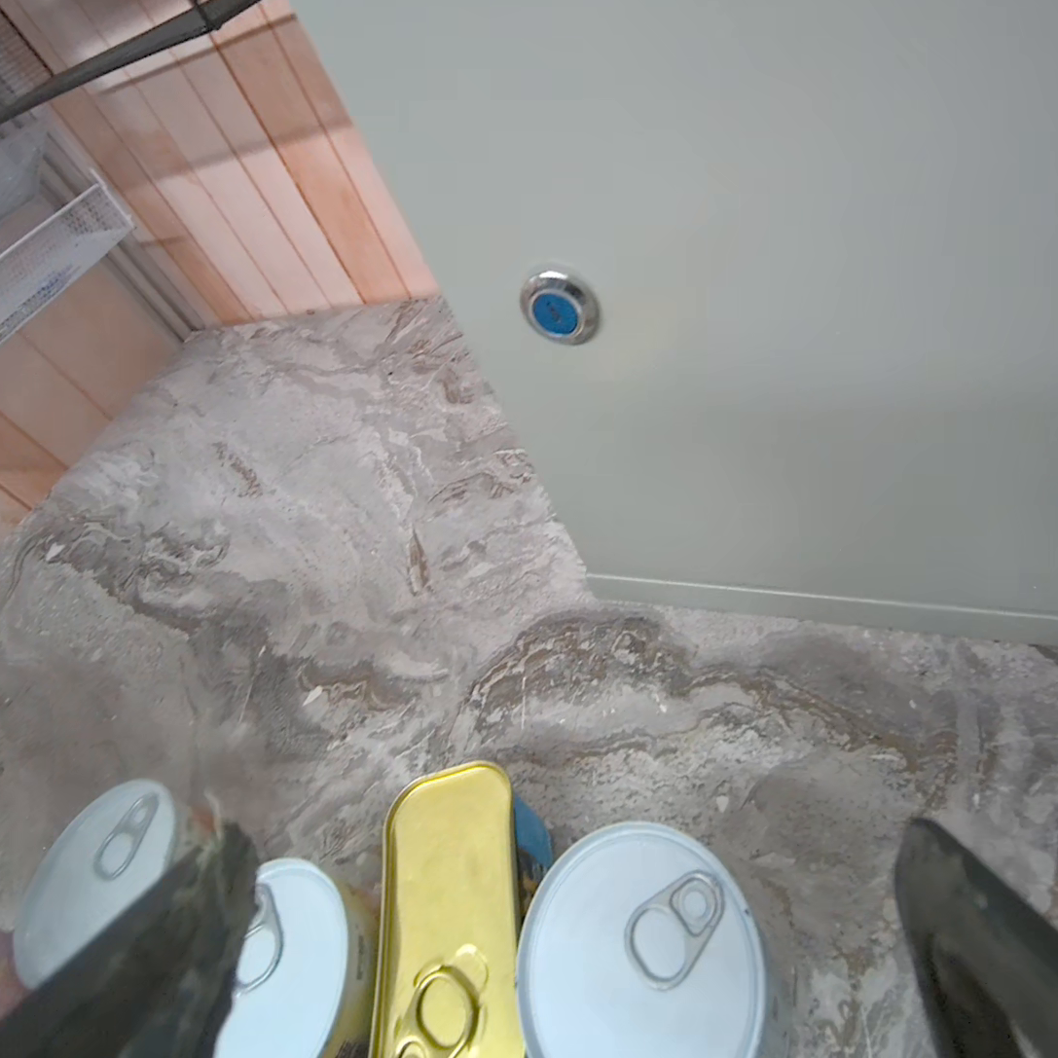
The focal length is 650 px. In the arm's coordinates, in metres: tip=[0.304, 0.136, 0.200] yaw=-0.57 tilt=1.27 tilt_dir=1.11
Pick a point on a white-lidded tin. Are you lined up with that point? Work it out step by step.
White-lidded tin: at (649, 990)
Spot straight below the gripper: (725, 1006)
Error right in the picture ≈ -0.021 m
Error up in the picture ≈ 0.005 m
Picture right, in the arm's axes = (cos(yaw), sin(yaw)) = (cos(-0.57), sin(-0.57)) = (0.842, -0.540)
Picture up, in the arm's axes = (-sin(yaw), cos(yaw)) = (0.540, 0.842)
Move = error right * picture right + error up * picture up = -0.021 * (0.842, -0.540) + 0.005 * (0.540, 0.842) = (-0.015, 0.016) m
Target = tip + move = (0.304, 0.136) + (-0.015, 0.016) = (0.289, 0.152) m
Length of the move = sqrt((-0.015)^2 + 0.016^2) = 0.022 m
Lined up (within 0.02 m)? 0.022 >= 0.02, so no
